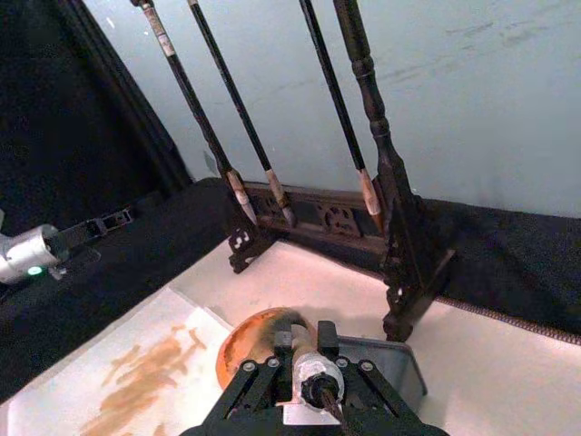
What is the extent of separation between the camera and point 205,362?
35.7 cm

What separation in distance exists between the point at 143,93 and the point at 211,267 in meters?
0.718

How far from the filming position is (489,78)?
12.48 inches

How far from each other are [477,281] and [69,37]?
1120mm

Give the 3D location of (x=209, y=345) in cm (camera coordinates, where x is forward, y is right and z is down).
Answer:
(37.5, -8.3, 13.4)

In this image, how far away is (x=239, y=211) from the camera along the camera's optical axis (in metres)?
0.470

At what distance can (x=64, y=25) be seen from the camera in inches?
36.83

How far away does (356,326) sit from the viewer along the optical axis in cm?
32.0

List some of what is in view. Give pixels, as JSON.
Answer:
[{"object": "inkstone", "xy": [250, 349]}]

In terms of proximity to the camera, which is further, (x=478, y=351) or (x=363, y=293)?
(x=363, y=293)

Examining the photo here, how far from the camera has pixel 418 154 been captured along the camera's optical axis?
42.5cm

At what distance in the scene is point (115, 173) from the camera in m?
1.046

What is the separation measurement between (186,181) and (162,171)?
8.2 cm

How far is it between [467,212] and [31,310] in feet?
2.572

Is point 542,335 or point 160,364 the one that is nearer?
point 542,335

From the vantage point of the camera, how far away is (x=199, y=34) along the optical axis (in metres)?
0.633

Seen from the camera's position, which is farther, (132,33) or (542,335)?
(132,33)

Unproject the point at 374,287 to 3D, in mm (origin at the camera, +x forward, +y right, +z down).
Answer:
(354, 85, 69)
